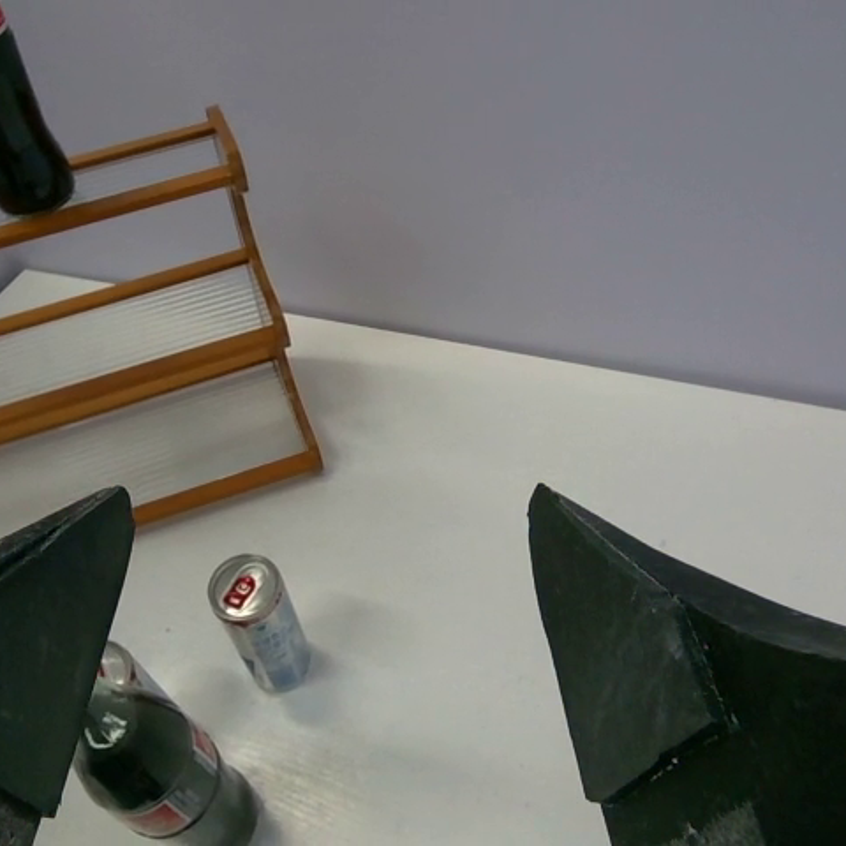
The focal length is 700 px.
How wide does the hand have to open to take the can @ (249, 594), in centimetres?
4.6cm.
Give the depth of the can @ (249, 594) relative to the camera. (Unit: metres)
0.474m.
